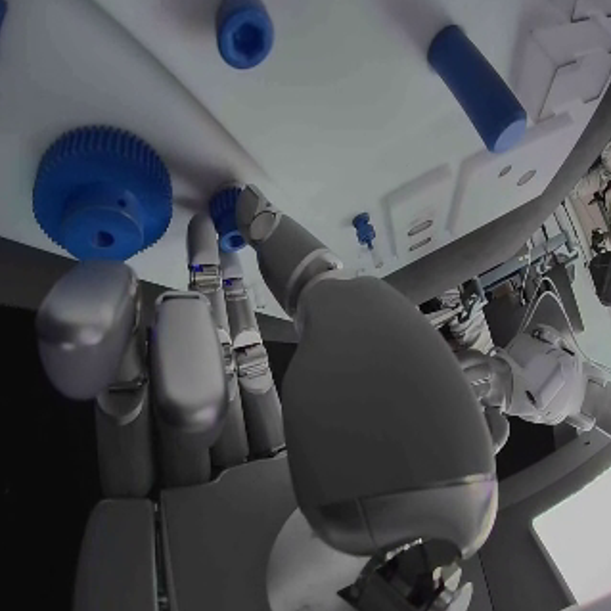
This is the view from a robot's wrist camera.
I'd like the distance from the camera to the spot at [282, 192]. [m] 0.13 meters
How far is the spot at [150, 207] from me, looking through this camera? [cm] 9 centimeters
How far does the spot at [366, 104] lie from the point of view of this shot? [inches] 4 inches
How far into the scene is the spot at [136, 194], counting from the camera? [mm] 81 millimeters
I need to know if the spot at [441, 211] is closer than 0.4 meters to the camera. Yes
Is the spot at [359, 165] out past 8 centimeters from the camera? Yes
